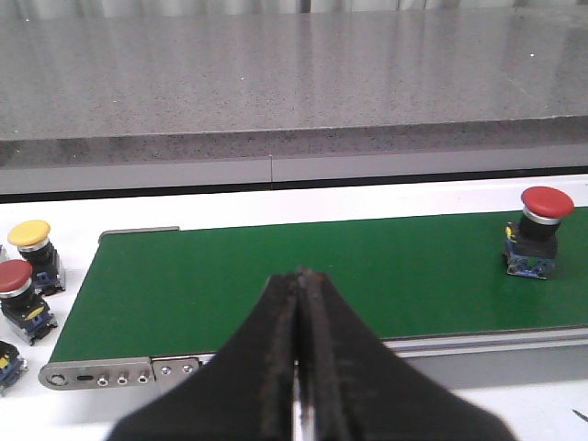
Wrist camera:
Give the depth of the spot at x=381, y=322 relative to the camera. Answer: 35.3 centimetres
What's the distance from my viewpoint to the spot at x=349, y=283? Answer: 38.8 centimetres
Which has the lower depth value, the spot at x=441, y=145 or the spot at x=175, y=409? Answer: The spot at x=175, y=409
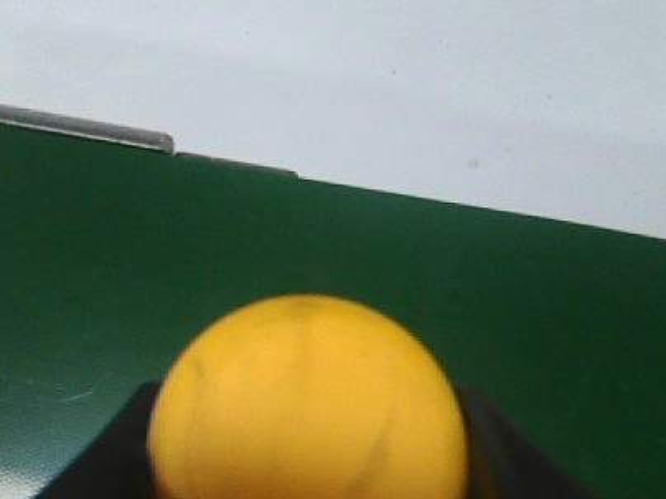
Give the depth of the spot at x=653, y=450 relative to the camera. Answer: 19.3 centimetres
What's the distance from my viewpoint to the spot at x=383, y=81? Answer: 30.4 centimetres
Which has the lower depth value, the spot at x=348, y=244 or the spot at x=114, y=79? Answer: The spot at x=348, y=244
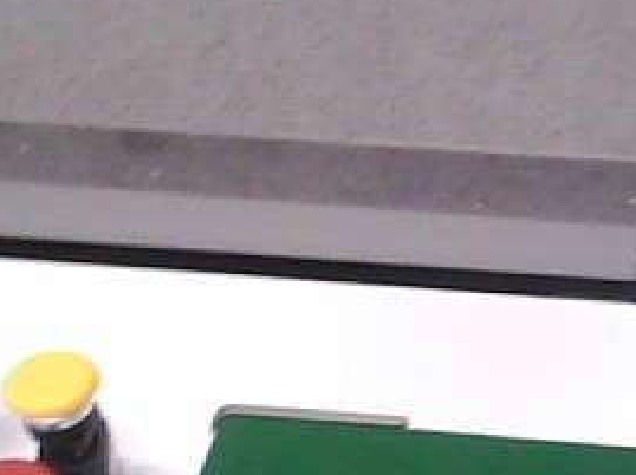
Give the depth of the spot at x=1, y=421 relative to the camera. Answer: 58.0 centimetres
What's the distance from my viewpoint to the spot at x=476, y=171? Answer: 57.0 centimetres
